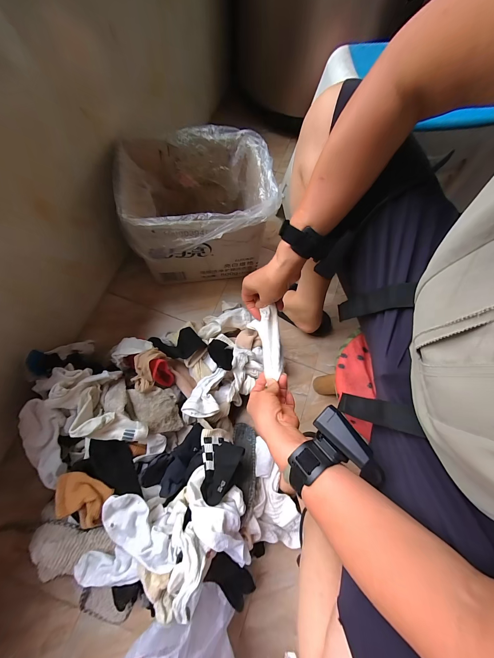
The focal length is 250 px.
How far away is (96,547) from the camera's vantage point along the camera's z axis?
45.7cm

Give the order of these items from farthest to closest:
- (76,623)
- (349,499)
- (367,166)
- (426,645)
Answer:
(76,623), (367,166), (349,499), (426,645)

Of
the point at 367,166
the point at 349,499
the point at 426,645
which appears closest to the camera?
the point at 426,645

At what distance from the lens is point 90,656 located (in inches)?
18.21

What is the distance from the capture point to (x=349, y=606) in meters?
0.28

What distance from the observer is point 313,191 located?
303mm

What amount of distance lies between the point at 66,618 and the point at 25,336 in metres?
0.54

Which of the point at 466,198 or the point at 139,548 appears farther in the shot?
the point at 466,198

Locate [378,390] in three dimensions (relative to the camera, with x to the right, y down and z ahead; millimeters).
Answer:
(180, 84, 346)

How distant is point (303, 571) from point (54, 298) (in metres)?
0.63

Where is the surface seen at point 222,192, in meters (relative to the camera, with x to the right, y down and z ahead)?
(-0.065, -0.358, 0.664)

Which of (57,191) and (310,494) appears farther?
(57,191)

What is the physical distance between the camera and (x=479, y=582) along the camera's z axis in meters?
0.19

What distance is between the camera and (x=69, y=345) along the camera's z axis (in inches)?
22.87

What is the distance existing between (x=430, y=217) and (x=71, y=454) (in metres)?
0.71

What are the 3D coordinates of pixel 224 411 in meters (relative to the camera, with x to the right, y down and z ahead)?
(-0.048, 0.173, 0.534)

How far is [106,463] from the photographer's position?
450 millimetres

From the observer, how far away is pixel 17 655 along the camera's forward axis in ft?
1.50

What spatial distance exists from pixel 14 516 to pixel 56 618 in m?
0.20

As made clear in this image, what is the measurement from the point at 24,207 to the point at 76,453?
0.46 m

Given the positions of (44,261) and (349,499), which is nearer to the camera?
(349,499)

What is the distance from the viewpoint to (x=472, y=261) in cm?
18.3

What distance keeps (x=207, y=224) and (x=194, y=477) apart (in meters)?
0.46
